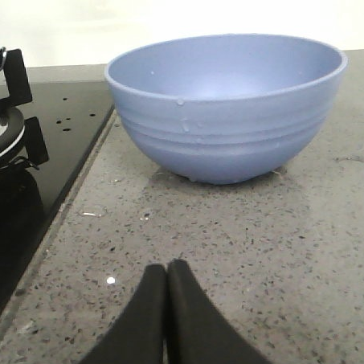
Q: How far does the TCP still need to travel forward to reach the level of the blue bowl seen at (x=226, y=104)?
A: Ignoring sideways offset, the blue bowl seen at (x=226, y=104) is ahead of the fingertips along the gripper's pointing direction by 0.090 metres.
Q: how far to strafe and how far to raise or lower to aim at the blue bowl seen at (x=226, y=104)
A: To face the blue bowl seen at (x=226, y=104) head-on, the hand should translate 0.029 metres right and 0.041 metres up.
